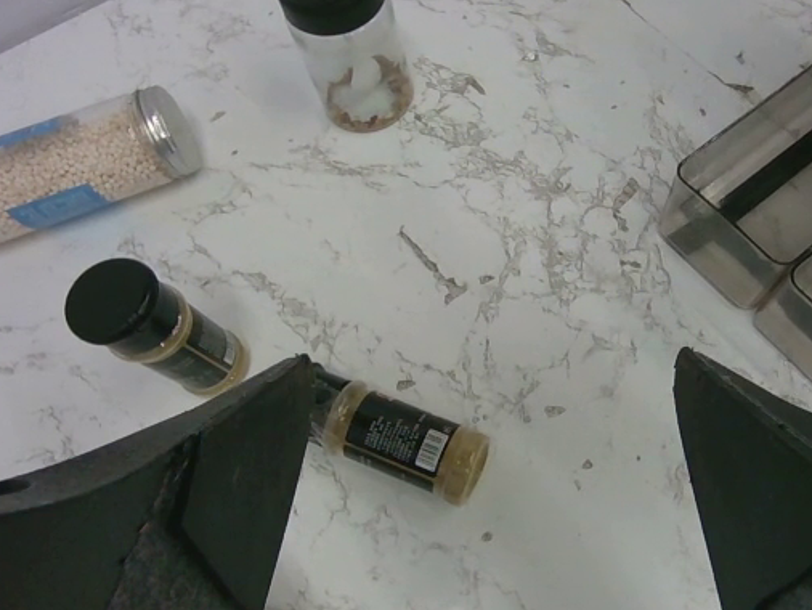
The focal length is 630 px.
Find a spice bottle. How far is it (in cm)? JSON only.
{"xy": [121, 309], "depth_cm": 27.4}
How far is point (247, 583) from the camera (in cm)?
11.1
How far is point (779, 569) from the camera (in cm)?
9.4
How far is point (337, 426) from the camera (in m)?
0.314
